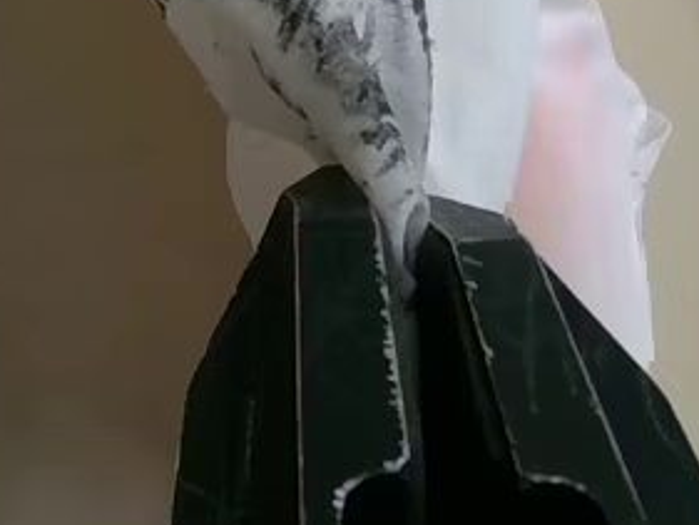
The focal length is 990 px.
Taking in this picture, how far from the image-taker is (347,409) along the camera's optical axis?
62mm

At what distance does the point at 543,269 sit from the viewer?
72mm

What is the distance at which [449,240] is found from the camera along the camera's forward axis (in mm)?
73

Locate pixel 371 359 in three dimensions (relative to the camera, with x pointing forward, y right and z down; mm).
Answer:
(65, 2, 6)

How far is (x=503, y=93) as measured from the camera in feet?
0.457

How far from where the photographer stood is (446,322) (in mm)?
70

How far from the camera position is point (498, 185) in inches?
5.43

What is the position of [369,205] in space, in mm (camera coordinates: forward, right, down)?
(74, 2, -4)

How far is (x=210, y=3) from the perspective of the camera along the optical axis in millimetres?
77

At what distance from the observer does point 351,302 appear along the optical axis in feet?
0.223

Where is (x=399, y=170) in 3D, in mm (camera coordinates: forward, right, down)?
(75, 4, -7)

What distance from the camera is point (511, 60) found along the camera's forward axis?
0.141 metres
